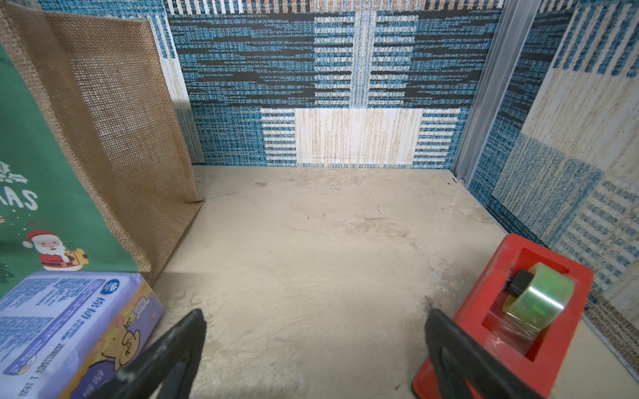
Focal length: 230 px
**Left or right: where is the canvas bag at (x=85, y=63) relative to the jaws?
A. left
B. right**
A

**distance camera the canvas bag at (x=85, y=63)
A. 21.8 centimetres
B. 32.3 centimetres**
A

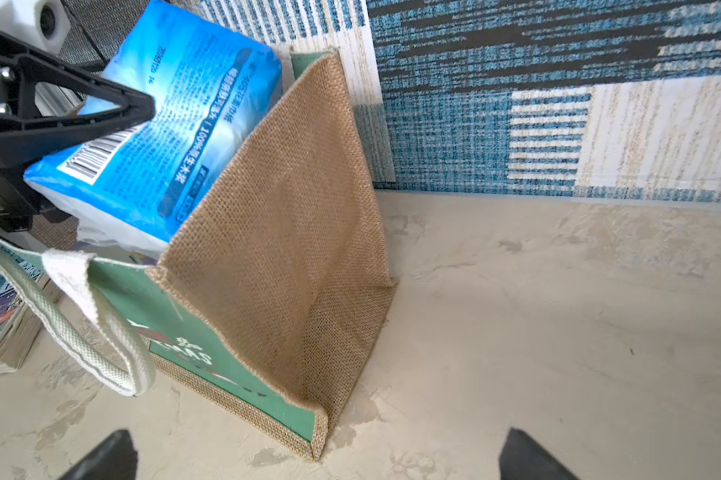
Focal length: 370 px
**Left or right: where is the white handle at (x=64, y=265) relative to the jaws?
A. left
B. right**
A

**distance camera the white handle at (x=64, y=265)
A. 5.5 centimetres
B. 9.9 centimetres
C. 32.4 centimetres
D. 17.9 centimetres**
D

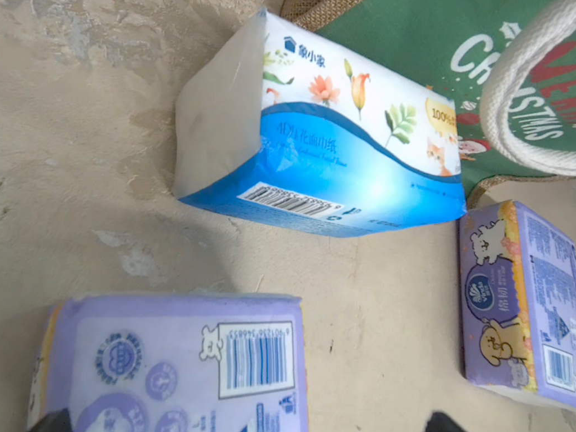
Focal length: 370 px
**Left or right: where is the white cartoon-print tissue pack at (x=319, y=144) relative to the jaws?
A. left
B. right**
B

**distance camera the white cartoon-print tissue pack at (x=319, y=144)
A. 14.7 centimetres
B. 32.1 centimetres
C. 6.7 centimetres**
A

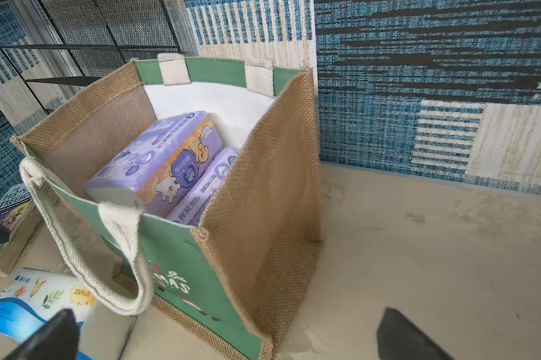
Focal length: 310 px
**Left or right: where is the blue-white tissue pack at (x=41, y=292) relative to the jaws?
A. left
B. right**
A

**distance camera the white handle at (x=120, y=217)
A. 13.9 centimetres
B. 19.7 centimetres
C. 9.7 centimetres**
B

